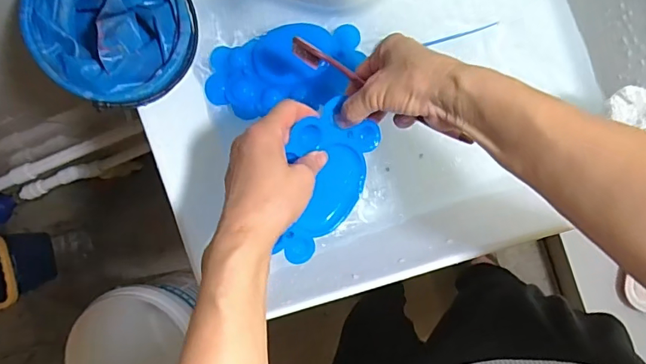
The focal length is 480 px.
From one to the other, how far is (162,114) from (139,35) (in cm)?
8.4

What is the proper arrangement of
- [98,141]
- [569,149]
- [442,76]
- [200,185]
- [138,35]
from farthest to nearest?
1. [98,141]
2. [200,185]
3. [138,35]
4. [442,76]
5. [569,149]

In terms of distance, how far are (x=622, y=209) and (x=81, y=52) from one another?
0.434m

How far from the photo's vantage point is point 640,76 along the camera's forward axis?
41.5 centimetres

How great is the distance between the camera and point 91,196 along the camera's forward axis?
1.321m

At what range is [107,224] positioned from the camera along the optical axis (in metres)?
1.367

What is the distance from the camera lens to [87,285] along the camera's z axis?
4.647ft

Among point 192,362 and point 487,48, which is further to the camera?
point 487,48

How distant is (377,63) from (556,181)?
0.178m

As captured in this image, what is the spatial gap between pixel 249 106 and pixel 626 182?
1.194 feet

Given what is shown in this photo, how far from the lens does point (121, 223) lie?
1.369 m

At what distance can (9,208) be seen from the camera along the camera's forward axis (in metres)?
1.122

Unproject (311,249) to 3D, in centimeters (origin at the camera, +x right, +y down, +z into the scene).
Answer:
(-1.1, 6.3, 44.4)

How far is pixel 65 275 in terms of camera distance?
4.572 feet

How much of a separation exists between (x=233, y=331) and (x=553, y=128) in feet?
0.787

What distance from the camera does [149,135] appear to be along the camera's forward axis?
18.38 inches

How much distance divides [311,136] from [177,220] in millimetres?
161

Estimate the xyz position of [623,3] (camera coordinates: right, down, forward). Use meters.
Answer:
(0.258, -0.153, 0.408)

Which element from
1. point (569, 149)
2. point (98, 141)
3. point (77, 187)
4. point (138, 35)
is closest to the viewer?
point (569, 149)

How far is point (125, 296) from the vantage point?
1.103 metres

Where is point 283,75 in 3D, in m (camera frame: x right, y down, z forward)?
(-0.043, -0.115, 0.512)

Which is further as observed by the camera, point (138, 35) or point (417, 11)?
point (417, 11)

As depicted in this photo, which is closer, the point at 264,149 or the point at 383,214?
the point at 264,149
